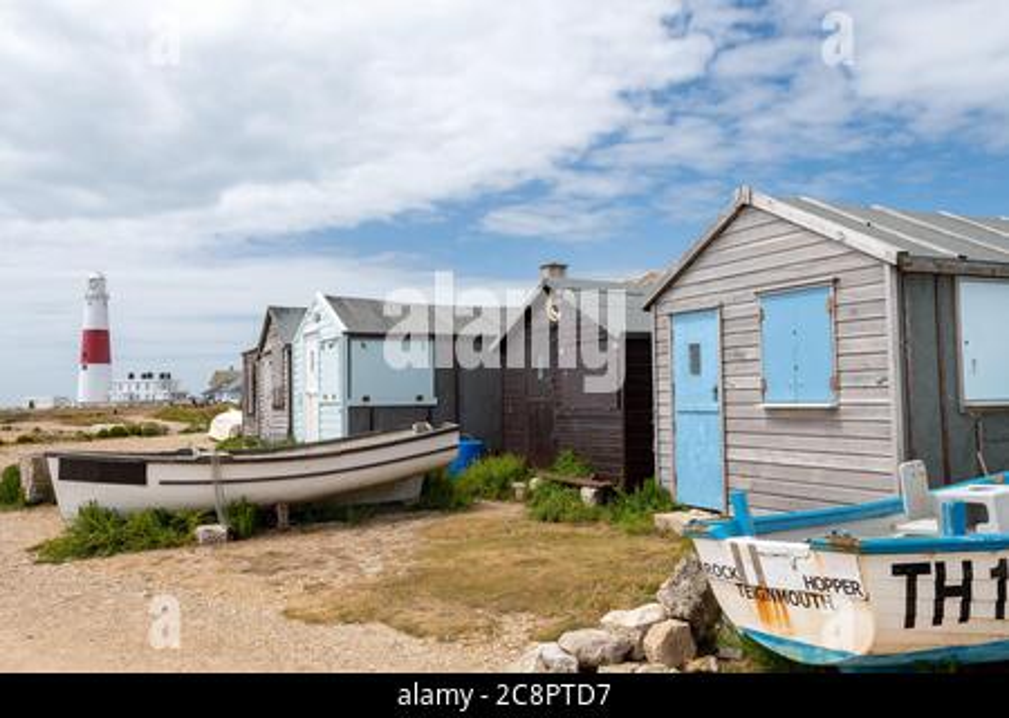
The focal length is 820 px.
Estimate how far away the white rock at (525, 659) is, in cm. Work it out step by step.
Opposite edges: (506, 668), (540, 668)
Physical span ≈ 23.9 cm
Span in pixels = 540 - 506 = 34 px
Depth = focal length * physical span / span in pixels = 820 * 23.9 / 34 = 576.4 cm
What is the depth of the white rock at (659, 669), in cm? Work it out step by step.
Opposite edges: (634, 669), (678, 669)
Physical span ≈ 29.0 cm
Span in pixels = 678 - 634 = 44 px
Depth = focal length * physical span / span in pixels = 820 * 29.0 / 44 = 540.5 cm
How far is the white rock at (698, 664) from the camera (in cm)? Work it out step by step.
Opposite edges: (682, 668), (719, 668)
Physical span ≈ 25.9 cm
Span in pixels = 719 - 682 = 37 px
Depth = focal length * physical span / span in pixels = 820 * 25.9 / 37 = 574.0 cm
